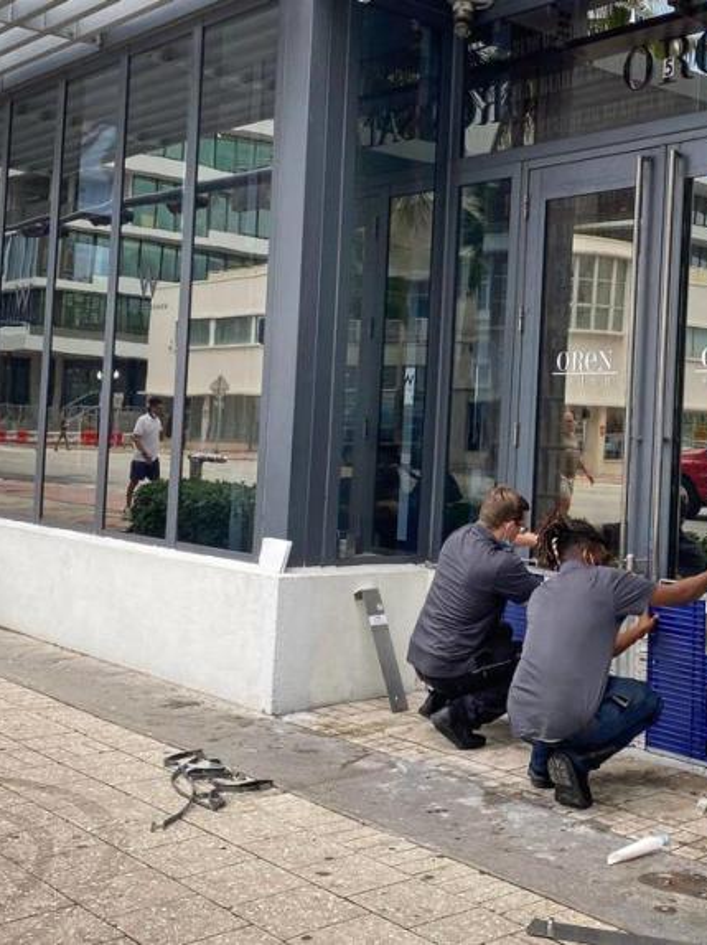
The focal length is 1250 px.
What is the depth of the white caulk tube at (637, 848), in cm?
479.3
